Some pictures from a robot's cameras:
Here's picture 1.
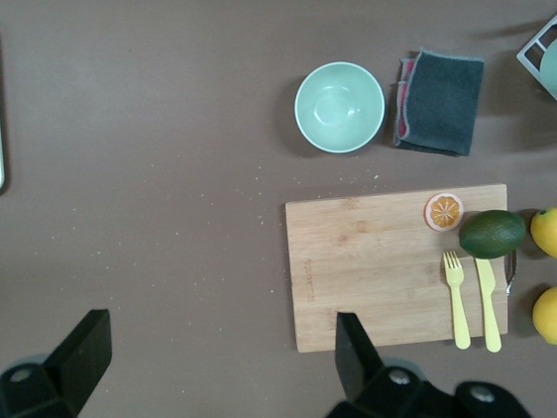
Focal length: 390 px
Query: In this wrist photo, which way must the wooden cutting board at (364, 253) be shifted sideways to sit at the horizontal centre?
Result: left
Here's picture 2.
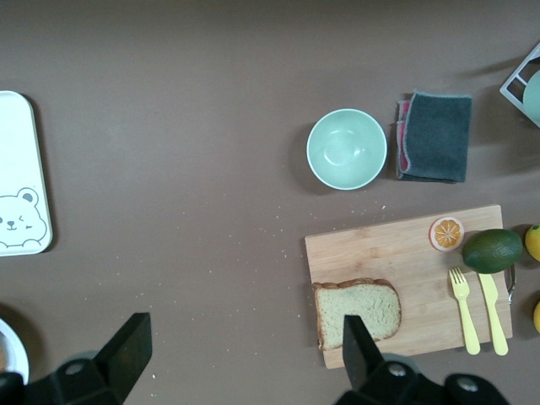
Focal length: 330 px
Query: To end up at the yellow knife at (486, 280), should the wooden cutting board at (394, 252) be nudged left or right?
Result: right
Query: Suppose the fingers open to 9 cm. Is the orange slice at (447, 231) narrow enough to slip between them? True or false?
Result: true
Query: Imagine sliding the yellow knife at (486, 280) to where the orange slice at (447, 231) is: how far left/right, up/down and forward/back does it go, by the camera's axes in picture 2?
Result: 7.2 cm left, 8.4 cm up and 1.0 cm back
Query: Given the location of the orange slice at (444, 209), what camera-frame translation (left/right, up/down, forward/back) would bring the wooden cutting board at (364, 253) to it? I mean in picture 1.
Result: 11.4 cm right, 6.8 cm up and 1.2 cm back
